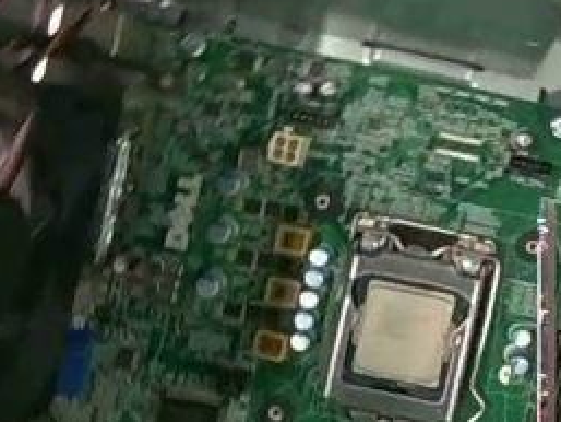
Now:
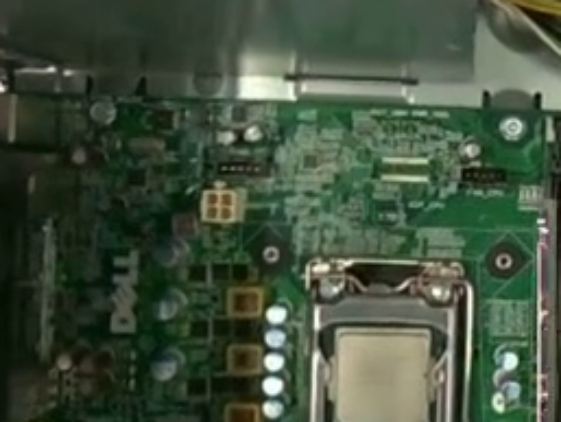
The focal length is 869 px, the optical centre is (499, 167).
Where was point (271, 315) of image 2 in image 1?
[314, 257]
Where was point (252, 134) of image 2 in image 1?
[326, 89]
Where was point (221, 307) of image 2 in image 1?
[269, 241]
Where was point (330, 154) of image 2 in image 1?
[393, 120]
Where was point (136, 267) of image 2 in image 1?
[197, 191]
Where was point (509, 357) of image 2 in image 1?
[522, 335]
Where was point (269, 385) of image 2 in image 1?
[300, 320]
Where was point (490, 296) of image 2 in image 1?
[514, 276]
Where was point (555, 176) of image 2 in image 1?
out of view
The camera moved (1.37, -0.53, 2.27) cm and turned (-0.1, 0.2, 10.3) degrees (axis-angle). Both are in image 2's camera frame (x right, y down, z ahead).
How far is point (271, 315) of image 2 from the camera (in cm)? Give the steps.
In image 1: (314, 257)
Lens distortion: small
Without the rotation = (314, 257) rotated by (0.1, -0.2, -10.3) degrees = (330, 287)
Parallax in x = 330 - 271 = 59 px
Pixels from centre = 330 - 499 = -169 px
Depth = (focal length * move right - pixels from centre * move ahead) / parallax = (869 * 1.37 - (-169) * 2.27) / 59 = (1190.53 - (-383.63)) / 59 = 1574.16 / 59 = 26.7 cm
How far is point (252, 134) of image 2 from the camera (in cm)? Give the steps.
In image 1: (326, 89)
Lens distortion: small
Without the rotation = (326, 89) rotated by (0.1, -0.2, -10.3) degrees = (312, 120)
Parallax in x = 312 - 252 = 60 px
Pixels from centre = 312 - 499 = -187 px
Depth = (focal length * move right - pixels from centre * move ahead) / parallax = (869 * 1.37 - (-187) * 2.27) / 60 = (1190.53 - (-424.49)) / 60 = 1615.02 / 60 = 26.9 cm
